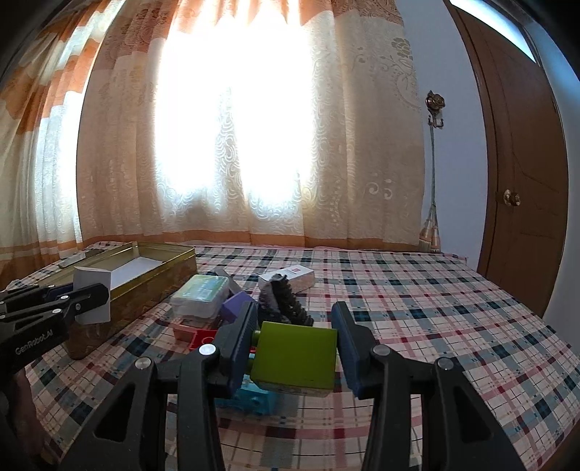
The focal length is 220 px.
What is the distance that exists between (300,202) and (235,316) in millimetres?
370

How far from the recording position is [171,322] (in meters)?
0.240

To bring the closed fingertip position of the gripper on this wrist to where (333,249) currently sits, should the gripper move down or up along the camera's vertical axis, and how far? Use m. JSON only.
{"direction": "up", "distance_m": 0.038}

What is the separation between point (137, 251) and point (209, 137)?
331 millimetres

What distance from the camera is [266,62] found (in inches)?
16.70

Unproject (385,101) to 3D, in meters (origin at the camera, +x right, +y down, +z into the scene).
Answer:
(0.228, -0.362, 0.423)

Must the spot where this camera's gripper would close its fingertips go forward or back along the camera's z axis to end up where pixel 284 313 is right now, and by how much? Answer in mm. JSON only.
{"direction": "forward", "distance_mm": 93}

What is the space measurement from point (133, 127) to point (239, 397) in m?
0.746

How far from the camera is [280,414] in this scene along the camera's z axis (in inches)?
5.28

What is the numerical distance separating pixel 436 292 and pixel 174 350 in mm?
390

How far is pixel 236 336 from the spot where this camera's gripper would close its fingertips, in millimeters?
50

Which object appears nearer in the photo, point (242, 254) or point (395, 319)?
point (395, 319)

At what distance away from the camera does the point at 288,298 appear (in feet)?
0.727

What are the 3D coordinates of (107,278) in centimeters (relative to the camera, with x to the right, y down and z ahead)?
(-16.3, 2.5, 14.5)

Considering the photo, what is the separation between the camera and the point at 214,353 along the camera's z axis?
0.073 metres

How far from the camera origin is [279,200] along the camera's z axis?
53.8 cm

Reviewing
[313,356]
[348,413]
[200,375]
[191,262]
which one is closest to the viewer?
[200,375]

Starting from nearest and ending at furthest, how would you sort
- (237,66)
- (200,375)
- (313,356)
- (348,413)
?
(200,375), (313,356), (348,413), (237,66)

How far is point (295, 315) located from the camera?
0.223 m

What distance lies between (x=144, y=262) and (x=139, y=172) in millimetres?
307

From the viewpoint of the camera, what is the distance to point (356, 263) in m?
0.462

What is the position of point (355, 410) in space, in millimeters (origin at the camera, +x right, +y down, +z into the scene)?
(48, 125, 135)

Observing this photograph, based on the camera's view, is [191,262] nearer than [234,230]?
Yes

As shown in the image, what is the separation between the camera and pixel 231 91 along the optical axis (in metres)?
0.443

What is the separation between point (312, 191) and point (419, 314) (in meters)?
0.377

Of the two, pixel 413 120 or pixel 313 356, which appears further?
pixel 413 120

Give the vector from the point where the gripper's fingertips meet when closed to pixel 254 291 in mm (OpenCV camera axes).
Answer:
(-60, 27, 208)
